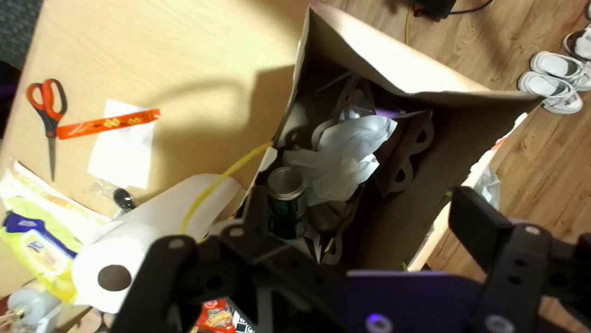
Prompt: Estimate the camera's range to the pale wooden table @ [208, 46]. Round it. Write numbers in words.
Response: sixty-four centimetres

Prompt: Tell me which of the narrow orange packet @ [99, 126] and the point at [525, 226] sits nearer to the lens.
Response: the point at [525, 226]

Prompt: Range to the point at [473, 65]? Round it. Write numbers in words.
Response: one hundred thirty-five centimetres

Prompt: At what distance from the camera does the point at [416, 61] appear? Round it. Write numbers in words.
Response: sixty-two centimetres

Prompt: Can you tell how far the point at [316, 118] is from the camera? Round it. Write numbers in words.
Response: sixty-four centimetres

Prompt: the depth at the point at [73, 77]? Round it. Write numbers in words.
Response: sixty-six centimetres

